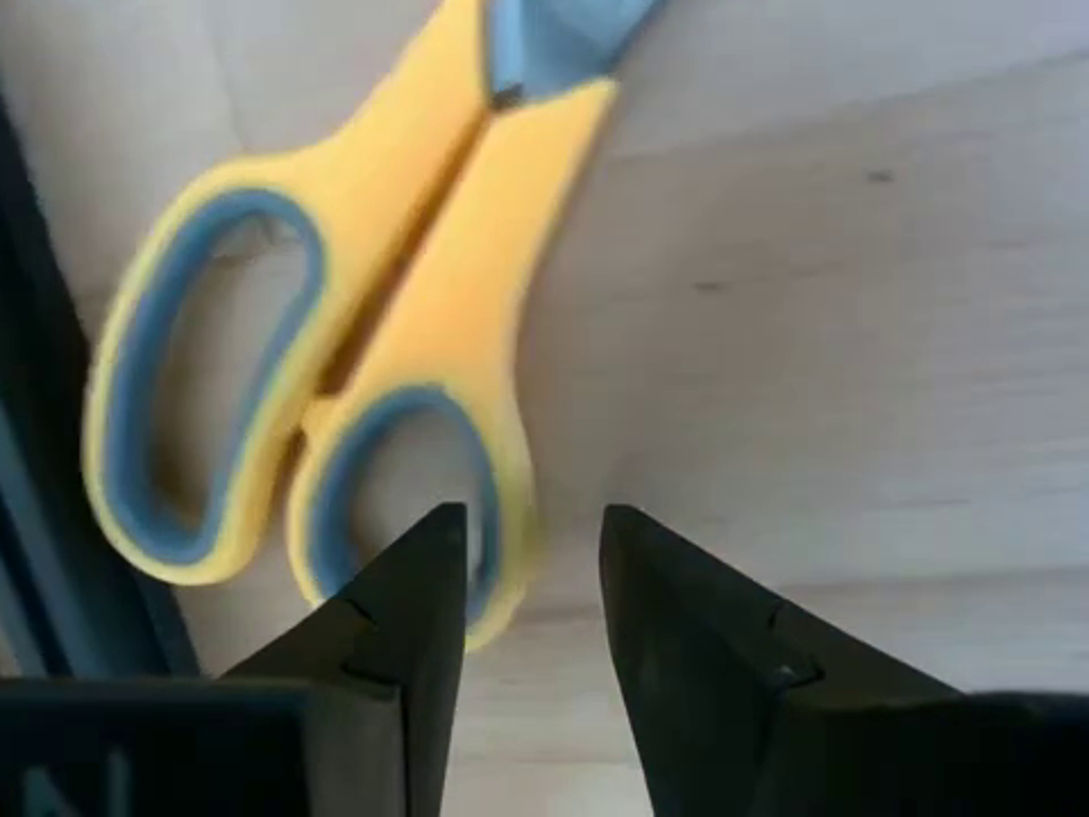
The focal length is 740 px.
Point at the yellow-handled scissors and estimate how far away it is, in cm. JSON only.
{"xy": [434, 184], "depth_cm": 9.4}
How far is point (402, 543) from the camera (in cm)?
9.1
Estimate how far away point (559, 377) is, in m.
0.103
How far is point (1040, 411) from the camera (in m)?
0.089
